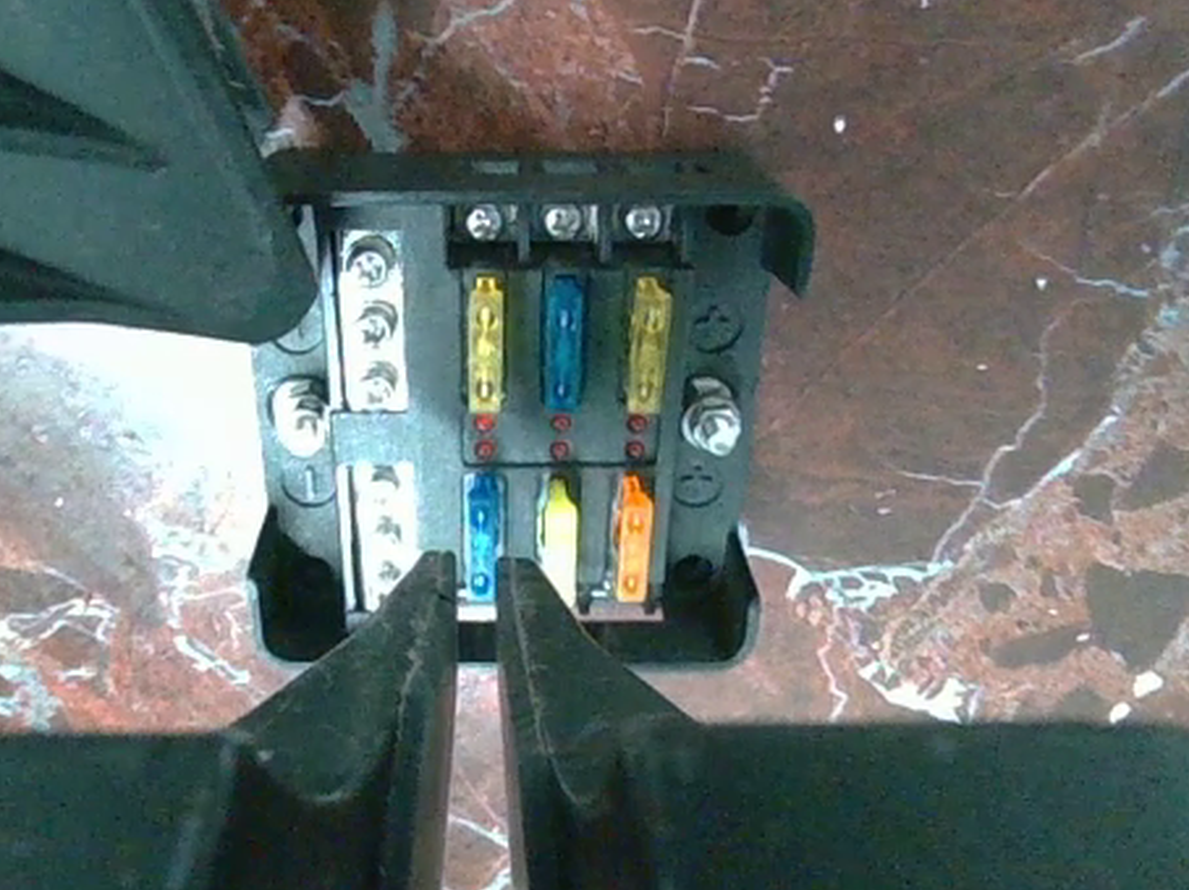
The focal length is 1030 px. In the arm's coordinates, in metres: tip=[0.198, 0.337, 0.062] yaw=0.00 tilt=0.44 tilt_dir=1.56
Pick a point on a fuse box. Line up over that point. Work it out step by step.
Fuse box: at (519, 367)
Going straight down, the gripper lands at: (450, 489)
Error right in the image ≈ 0.012 m
Error up in the image ≈ 0.022 m
Image right, in the arm's axes = (cos(yaw), sin(yaw)) = (cos(0.00), sin(0.00)) = (1.000, 0.000)
Image up, in the arm's axes = (-sin(yaw), cos(yaw)) = (0.000, 1.000)
Move = error right × image right + error up × image up = 0.012 × (1.000, 0.000) + 0.022 × (0.000, 1.000) = (0.012, 0.022) m
New position = tip + move = (0.198, 0.337) + (0.012, 0.022) = (0.210, 0.359) m
Distance to move = √(0.012² + 0.022²) = 0.025 m
Lined up to begin with (within 0.02 m)? 0.025 ≥ 0.02, so no
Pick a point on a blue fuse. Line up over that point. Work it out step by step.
Blue fuse: at (567, 294)
Going straight down, the gripper lands at: (450, 489)
Error right in the image ≈ 0.019 m
Error up in the image ≈ 0.035 m
Image right, in the arm's axes = (cos(yaw), sin(yaw)) = (cos(0.00), sin(0.00)) = (1.000, 0.000)
Image up, in the arm's axes = (-sin(yaw), cos(yaw)) = (0.000, 1.000)
Move = error right × image right + error up × image up = 0.019 × (1.000, 0.000) + 0.035 × (0.000, 1.000) = (0.019, 0.035) m
New position = tip + move = (0.198, 0.337) + (0.019, 0.035) = (0.217, 0.372) m
Distance to move = √(0.019² + 0.035²) = 0.040 m
Lined up to begin with (within 0.02 m)? 0.040 ≥ 0.02, so no
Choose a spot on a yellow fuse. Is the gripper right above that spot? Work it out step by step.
Yellow fuse: at (648, 323)
Going straight down, the gripper lands at: (450, 489)
Error right in the image ≈ 0.031 m
Error up in the image ≈ 0.030 m
Image right, in the arm's axes = (cos(yaw), sin(yaw)) = (cos(0.00), sin(0.00)) = (1.000, 0.000)
Image up, in the arm's axes = (-sin(yaw), cos(yaw)) = (0.000, 1.000)
Move = error right × image right + error up × image up = 0.031 × (1.000, 0.000) + 0.030 × (0.000, 1.000) = (0.031, 0.030) m
New position = tip + move = (0.198, 0.337) + (0.031, 0.030) = (0.229, 0.367) m
Distance to move = √(0.031² + 0.030²) = 0.043 m
Lined up (within 0.02 m)? 0.043 ≥ 0.02, so no
